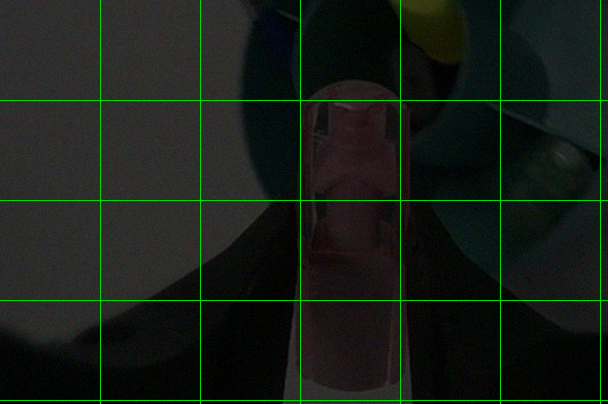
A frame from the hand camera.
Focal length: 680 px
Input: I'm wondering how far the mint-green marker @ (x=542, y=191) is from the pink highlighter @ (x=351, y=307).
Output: 8.6 centimeters
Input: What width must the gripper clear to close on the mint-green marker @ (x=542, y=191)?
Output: 1.9 centimeters
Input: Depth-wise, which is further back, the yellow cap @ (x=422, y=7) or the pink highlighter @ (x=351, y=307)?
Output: The yellow cap
